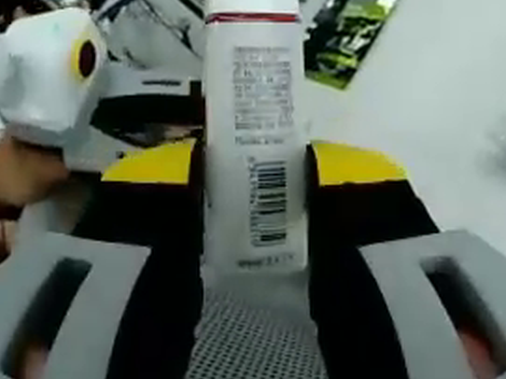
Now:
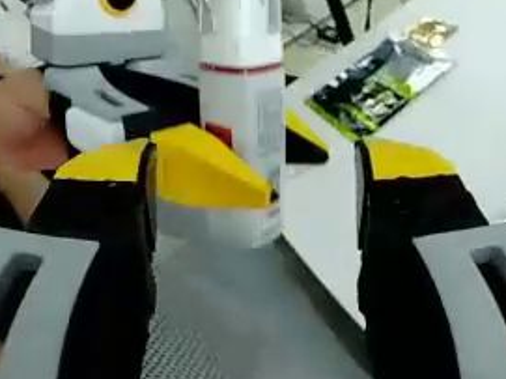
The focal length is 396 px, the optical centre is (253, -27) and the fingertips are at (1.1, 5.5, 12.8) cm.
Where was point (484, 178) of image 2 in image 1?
[491, 67]
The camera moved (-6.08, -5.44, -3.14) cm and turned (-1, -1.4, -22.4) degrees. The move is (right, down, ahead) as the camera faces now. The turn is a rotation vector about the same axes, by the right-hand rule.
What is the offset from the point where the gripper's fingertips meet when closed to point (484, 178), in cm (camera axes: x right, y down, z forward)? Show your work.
Same point in image 1: (491, 67)
Lens distortion: too large to triangulate
Depth by eye ≈ 25.7 cm
Right of the camera ≈ 19.3 cm
Down from the camera ≈ 17.2 cm
From the fingertips = (right, down, depth) - fingertips = (19.3, 17.2, 25.7) - (1.1, 5.5, 12.8) = (18.2, 11.7, 12.9) cm
Is that point where the fingertips would close? no
